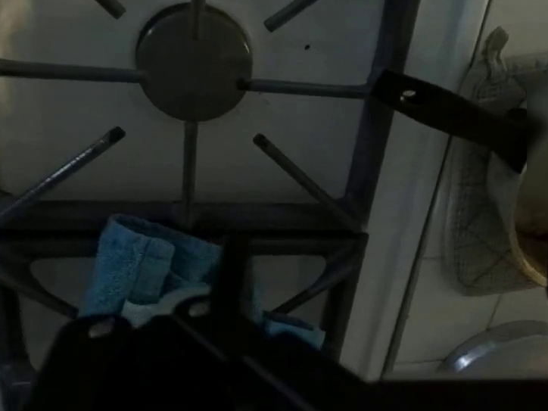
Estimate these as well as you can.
Query: What's the camera's distance to the surface at (136, 63)?
Result: 32.0 cm
Query: From where the camera sits, does the surface at (389, 140) lie nearer than the surface at (340, 1)?
Result: no
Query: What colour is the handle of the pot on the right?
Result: Black
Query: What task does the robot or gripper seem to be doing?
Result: Wiping a stovetop with a cloth
Query: please estimate depth for the cloth @ (129, 264)
Result: 34.5 cm
Query: The surface at (268, 292) or the surface at (71, 58), farther from camera?
Result: the surface at (268, 292)
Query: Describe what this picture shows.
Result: A dim overhead view of a white gas stove with dark grates, a blue cloth by the dark gripper, and a dark-handled pot on the tiled counter to the right.
